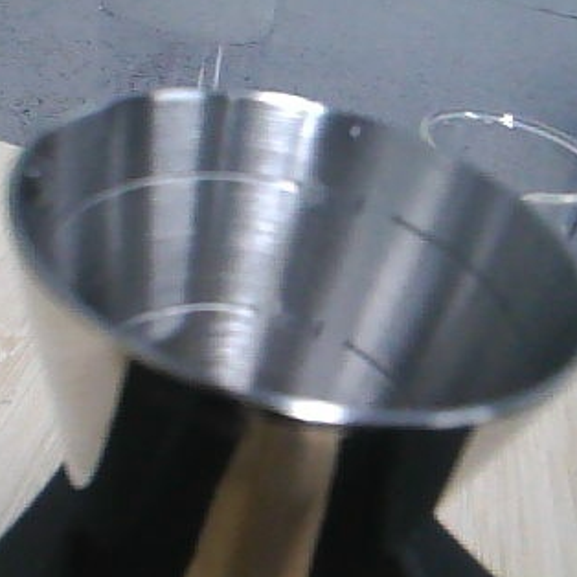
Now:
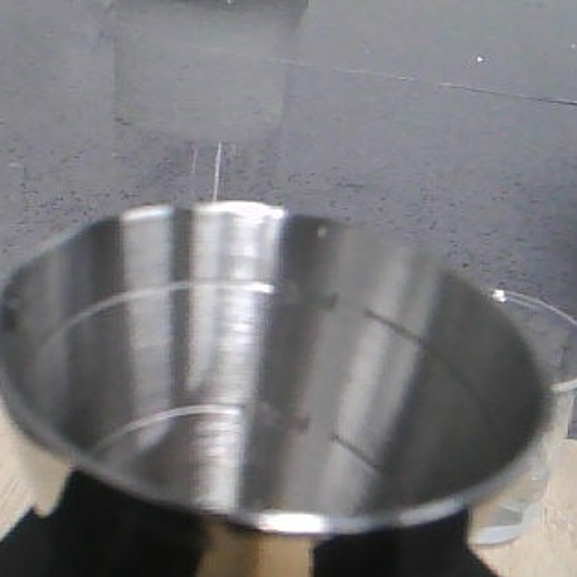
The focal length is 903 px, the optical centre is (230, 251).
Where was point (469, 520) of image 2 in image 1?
on the gripper
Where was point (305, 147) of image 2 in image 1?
[301, 24]
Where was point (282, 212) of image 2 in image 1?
moved
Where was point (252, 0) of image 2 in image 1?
out of view
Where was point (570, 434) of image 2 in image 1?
hidden
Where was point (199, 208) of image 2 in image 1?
moved
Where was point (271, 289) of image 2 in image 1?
moved
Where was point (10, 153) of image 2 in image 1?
out of view
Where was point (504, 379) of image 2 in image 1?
on the gripper
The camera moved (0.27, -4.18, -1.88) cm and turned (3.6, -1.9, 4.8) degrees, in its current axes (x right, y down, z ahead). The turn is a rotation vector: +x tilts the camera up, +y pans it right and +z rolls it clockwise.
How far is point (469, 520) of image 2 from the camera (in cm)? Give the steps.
Same point in image 1: it moves with the camera, so can't triangulate
Depth by eye ≈ 6.7 cm
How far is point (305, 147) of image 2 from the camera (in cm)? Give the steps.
Same point in image 1: (301, 24)
Lens distortion: small
Corrected for the turn = (301, 24) rotated by (-3.6, 1.9, -4.8) degrees = (313, 77)
Parallax in y = 77 - 147 = -70 px
Pixels from centre = 77 - 251 = -174 px
Depth = (focal length · move down - pixels from centre · move ahead) / parallax = (903 · (-4.18) - (-174) · (-1.88)) / (-70) = (-3774.54 - 327.12) / (-70) = -4101.66 / (-70) = 58.6 cm
